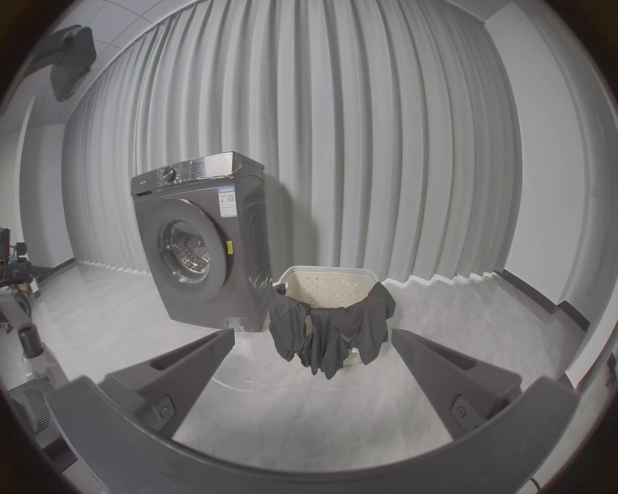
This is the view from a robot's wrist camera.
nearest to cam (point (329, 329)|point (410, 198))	point (329, 329)
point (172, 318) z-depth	79.3 centimetres
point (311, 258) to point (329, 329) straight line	74.0 centimetres
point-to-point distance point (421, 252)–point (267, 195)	120.1 centimetres
